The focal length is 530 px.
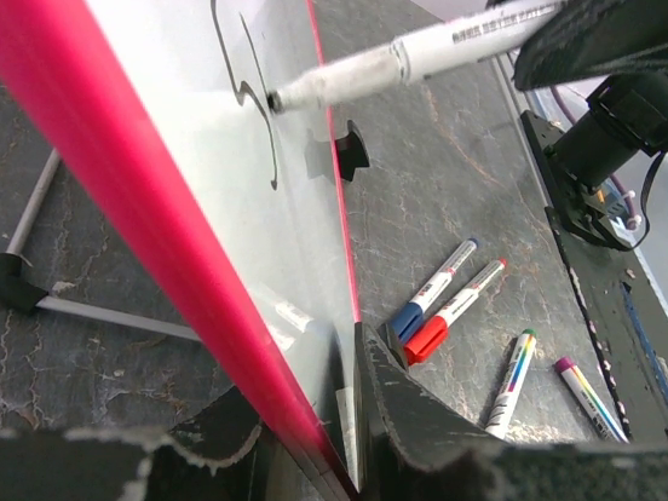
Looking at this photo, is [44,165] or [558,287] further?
[558,287]

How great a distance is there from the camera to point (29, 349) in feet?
0.597

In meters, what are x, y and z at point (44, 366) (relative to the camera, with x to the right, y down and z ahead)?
(-0.101, 0.040, 0.181)

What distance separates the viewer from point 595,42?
11.6 cm

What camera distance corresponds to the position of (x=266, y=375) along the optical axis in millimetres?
66

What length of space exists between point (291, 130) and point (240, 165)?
0.182 ft

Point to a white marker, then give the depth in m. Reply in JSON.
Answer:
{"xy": [420, 58], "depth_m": 0.110}

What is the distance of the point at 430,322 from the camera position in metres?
0.282

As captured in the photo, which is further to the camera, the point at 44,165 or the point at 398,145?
the point at 398,145

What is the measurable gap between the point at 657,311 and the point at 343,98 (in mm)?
456

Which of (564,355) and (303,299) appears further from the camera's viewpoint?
(564,355)

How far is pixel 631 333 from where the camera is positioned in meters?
0.410

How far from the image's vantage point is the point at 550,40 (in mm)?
112

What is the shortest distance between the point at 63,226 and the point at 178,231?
0.653 feet

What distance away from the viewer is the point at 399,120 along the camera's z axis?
0.443 m

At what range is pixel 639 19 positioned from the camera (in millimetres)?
115

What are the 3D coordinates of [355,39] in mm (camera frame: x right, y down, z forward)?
(20, -201, 505)

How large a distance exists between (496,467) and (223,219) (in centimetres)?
4.1
